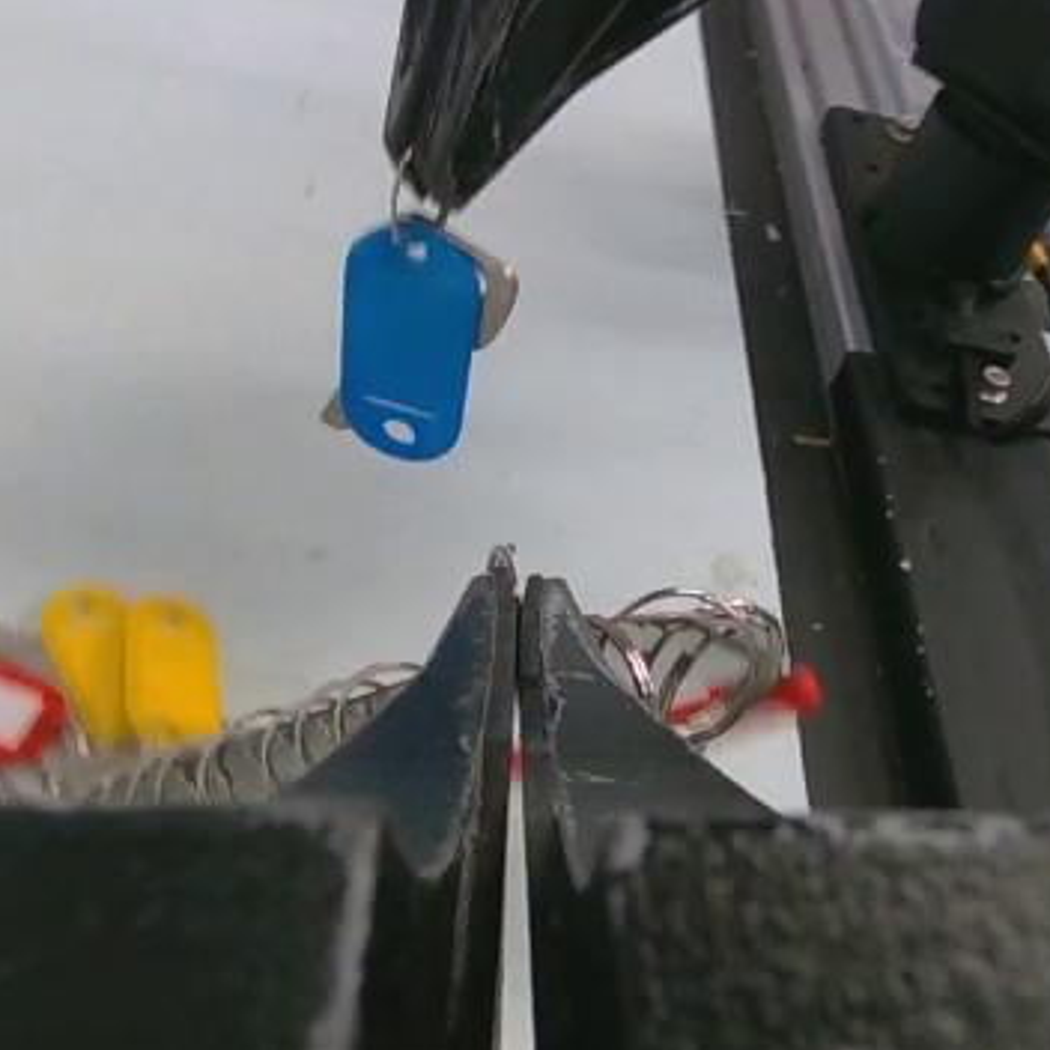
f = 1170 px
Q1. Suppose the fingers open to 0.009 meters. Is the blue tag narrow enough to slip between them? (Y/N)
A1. N

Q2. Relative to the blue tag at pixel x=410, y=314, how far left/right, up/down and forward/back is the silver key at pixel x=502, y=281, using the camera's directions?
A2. 0.014 meters right, 0.006 meters up and 0.005 meters forward

